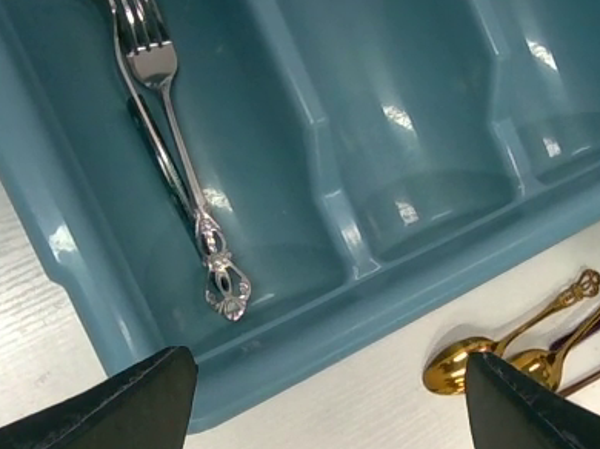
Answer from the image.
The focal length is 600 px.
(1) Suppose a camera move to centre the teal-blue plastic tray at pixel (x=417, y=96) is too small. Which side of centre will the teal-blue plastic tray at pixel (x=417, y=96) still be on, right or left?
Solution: right
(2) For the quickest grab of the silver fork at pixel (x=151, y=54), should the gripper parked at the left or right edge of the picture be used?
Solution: left
